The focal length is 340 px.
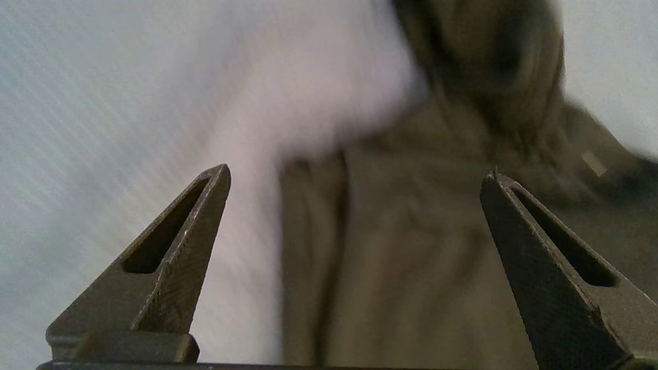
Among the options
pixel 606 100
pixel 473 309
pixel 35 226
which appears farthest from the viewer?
pixel 606 100

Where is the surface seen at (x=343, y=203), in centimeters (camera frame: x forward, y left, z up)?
(26.0, -1.1, -0.9)

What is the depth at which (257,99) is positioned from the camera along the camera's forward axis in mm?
264

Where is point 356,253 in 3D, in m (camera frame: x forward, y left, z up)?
(0.256, -0.021, -0.048)

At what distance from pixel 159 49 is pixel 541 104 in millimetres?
349

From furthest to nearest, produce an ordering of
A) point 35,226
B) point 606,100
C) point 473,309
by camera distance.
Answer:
point 606,100 > point 473,309 > point 35,226

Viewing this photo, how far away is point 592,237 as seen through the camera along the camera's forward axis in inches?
13.65

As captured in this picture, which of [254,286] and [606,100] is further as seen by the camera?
[606,100]

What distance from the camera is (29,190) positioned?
0.678 feet

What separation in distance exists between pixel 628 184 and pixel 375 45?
0.328 meters

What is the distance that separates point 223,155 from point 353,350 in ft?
0.589

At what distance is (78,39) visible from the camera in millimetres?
219

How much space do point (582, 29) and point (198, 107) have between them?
505 mm

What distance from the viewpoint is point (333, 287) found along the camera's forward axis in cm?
25.4

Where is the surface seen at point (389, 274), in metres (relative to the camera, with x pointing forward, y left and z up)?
(0.272, -0.049, -0.067)

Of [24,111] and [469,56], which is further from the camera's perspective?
[469,56]

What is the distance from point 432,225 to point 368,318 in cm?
9.6

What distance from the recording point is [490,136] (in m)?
0.339

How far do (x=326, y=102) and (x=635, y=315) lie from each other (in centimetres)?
24.9

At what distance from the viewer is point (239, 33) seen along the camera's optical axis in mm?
262

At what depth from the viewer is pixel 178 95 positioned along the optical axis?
0.793 feet

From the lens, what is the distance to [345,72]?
0.969 ft

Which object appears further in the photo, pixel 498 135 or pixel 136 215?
pixel 498 135
